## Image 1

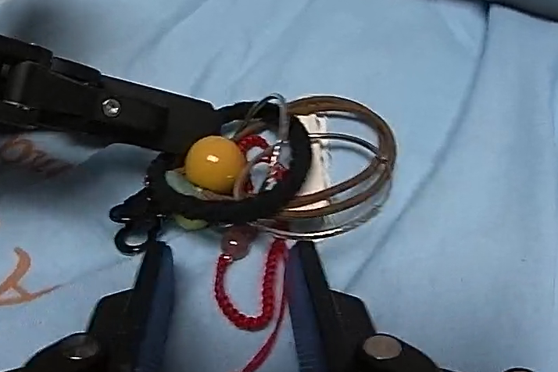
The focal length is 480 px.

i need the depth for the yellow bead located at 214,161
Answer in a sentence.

I'd say 13.2 cm.

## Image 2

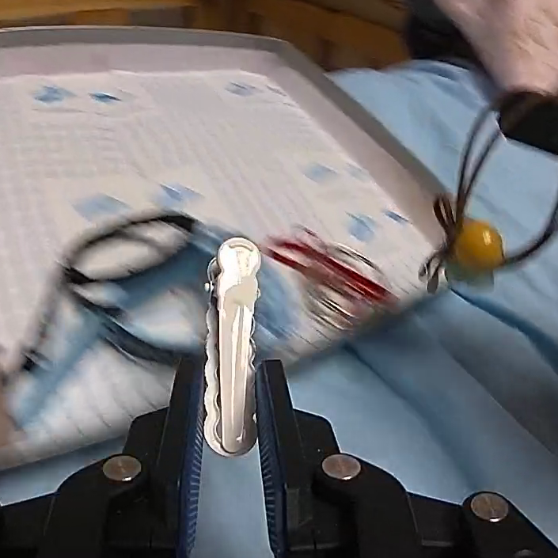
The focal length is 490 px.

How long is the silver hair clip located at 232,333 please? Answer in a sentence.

That's around 6.1 cm.

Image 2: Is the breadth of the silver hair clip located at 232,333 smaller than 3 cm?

Yes

